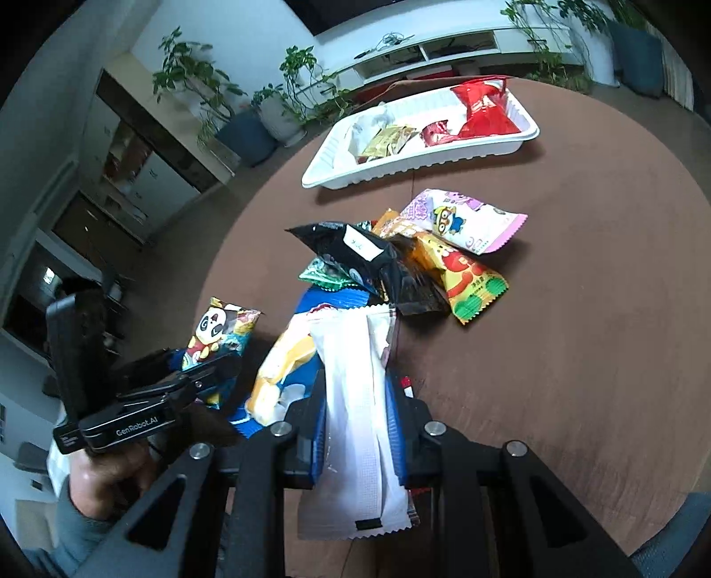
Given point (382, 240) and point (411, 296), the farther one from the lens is point (382, 240).
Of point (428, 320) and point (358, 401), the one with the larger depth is point (428, 320).
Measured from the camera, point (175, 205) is 284.8 cm away.
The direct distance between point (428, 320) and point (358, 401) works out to 9.2 cm.
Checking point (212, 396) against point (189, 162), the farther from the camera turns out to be point (189, 162).
